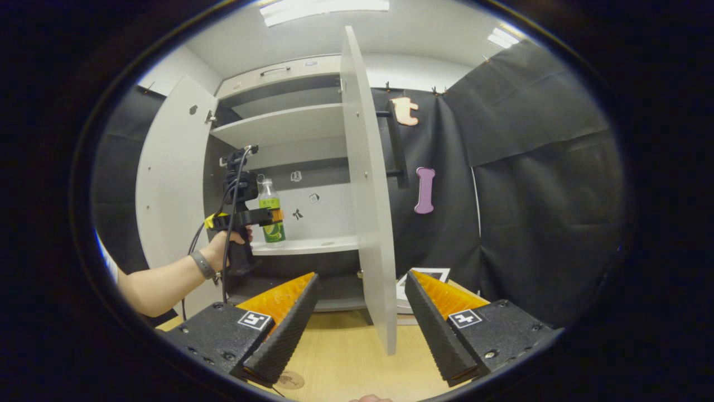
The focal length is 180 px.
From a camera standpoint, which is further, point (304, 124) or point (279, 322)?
point (304, 124)

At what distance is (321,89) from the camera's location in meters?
0.513

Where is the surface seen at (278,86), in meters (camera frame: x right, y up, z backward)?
(-0.274, 0.462, -0.438)

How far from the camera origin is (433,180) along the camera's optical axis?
0.946 meters

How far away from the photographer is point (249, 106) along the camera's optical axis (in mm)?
512

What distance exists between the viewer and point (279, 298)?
9.7cm

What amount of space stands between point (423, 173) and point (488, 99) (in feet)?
2.268

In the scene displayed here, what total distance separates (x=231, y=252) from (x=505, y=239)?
3.723ft

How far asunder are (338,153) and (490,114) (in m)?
0.884

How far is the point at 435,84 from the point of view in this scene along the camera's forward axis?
42.12 inches

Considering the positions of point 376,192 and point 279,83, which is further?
point 279,83

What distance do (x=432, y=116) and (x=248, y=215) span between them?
1175mm

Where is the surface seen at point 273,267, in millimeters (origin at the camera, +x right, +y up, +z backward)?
(-390, -321, -706)

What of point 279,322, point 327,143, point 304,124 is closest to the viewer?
point 279,322

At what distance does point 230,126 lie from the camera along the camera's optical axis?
40.8cm

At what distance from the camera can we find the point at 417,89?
1.057 m

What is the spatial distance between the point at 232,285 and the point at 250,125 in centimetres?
64.6

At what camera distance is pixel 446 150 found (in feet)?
3.081

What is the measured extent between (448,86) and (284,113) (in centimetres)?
146.7

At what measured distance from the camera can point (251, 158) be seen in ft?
2.182

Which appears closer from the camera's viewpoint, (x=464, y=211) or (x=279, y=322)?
(x=279, y=322)

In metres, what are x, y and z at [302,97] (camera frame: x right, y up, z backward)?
(-0.217, 0.470, -0.549)

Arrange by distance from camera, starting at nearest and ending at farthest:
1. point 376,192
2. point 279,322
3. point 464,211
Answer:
point 279,322 → point 376,192 → point 464,211
